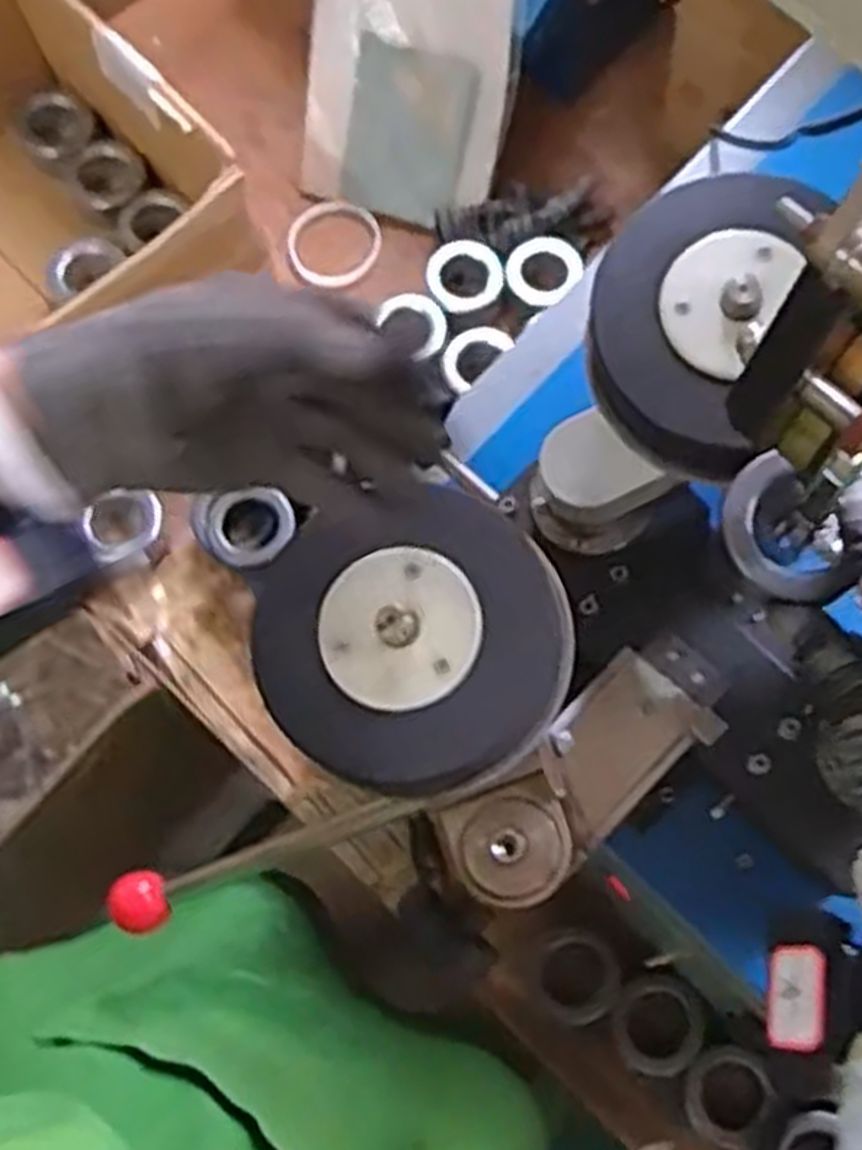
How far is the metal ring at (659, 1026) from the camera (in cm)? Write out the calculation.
Opposite edges: (660, 971), (660, 1081)
Real size ≈ 8.1 cm
Apparent size = 1081 - 971 = 110 px
Focal length ≈ 1070 px
Distance = focal length · real size / apparent size = 1070 · 8.1 / 110 = 78.8 cm
